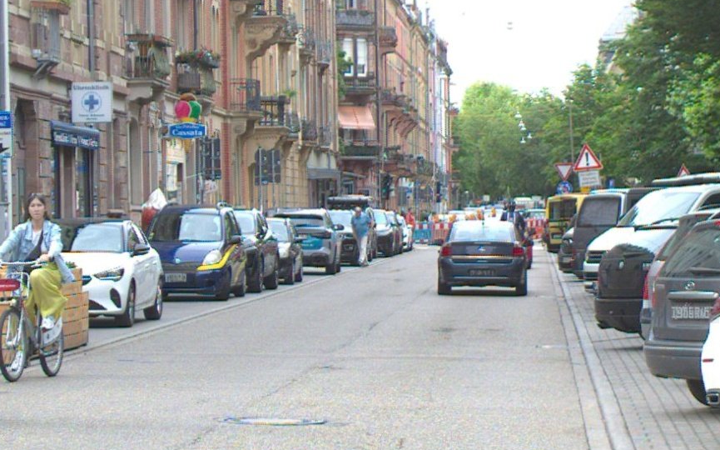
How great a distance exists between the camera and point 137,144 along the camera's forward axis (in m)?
62.1

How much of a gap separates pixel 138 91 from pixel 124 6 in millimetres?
2276

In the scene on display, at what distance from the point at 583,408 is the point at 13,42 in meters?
27.2

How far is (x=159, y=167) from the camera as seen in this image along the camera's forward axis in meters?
66.6

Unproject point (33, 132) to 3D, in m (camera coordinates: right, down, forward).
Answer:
(-5.27, -1.49, 45.96)

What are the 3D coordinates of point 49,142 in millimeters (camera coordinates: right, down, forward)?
(-5688, -1488, 52073)

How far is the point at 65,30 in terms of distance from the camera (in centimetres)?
5272

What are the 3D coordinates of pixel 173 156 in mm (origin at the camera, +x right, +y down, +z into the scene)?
(-4461, -1640, 68042)

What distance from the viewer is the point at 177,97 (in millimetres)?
66594

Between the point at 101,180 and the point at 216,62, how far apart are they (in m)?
19.5

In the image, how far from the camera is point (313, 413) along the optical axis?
21.9 metres

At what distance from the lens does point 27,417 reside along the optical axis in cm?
2084

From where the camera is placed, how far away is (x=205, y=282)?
160ft

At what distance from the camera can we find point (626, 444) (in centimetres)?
1985

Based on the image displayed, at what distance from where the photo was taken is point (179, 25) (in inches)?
2746
